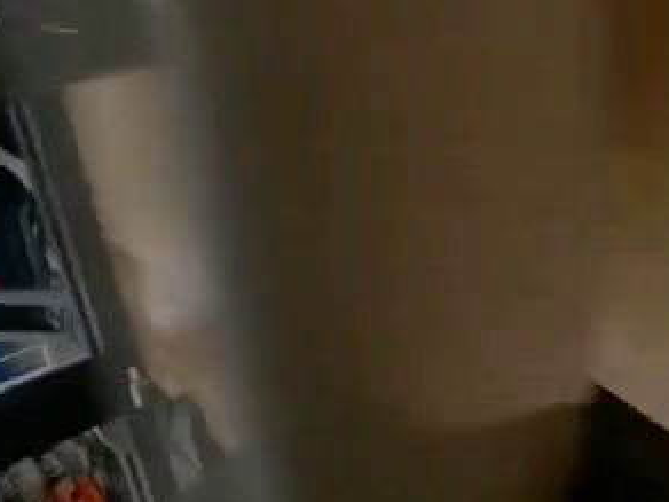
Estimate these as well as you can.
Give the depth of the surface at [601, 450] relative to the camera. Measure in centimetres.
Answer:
around 6.9 centimetres
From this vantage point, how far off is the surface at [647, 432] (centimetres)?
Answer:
around 6.8 centimetres
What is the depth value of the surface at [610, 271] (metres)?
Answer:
around 0.140 metres
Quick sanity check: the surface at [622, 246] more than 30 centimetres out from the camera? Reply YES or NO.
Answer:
NO
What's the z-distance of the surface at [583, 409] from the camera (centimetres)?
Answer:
around 7.6 centimetres
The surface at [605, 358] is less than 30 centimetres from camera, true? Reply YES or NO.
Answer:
YES
